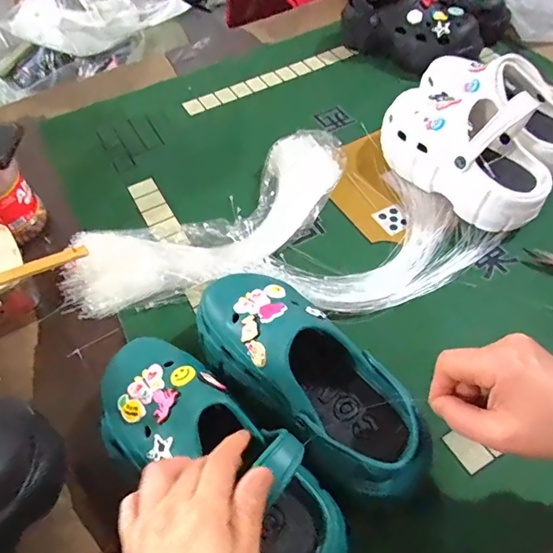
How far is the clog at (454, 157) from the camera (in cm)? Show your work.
Endpoints: (387, 163), (544, 164)
Real span ~ 20.9 cm
Apparent span = sqrt((544 - 387)**2 + (164 - 163)**2) = 157 px
Focal length ~ 450 px
Distance from the camera = focal length * real span / apparent span = 450 * 20.9 / 157 = 59.9 cm
